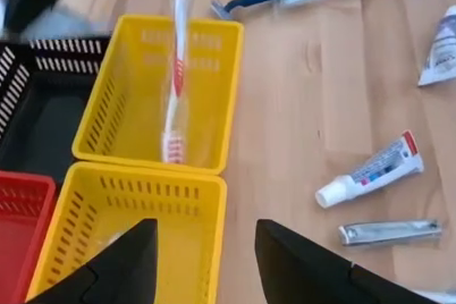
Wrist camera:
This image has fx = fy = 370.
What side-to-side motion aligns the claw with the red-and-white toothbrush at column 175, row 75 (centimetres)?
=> 1.1 centimetres to the left
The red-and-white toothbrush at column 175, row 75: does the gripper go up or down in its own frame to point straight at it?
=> up
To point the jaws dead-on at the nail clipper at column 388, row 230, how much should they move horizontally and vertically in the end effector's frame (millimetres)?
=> 150 millimetres to the right / 78 millimetres down
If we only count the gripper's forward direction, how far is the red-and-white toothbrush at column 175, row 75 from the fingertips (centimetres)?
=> 21.8 centimetres
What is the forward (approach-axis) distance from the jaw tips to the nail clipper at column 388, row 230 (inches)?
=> 5.9 inches
